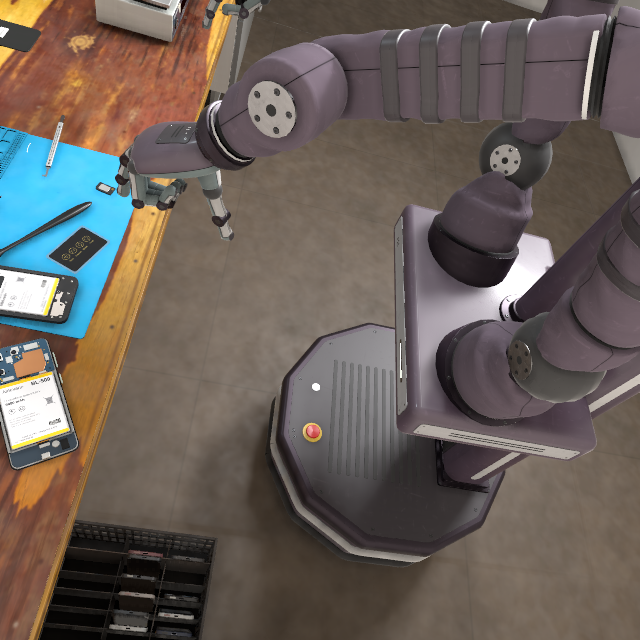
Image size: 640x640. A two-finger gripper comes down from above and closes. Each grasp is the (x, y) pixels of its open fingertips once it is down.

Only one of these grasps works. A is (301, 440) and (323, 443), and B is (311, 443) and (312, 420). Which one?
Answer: B

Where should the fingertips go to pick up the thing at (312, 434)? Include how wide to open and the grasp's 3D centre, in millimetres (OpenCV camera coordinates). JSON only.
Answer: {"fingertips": [[309, 418], [315, 446]], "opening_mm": 70, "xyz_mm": [-18, 266, 1282]}

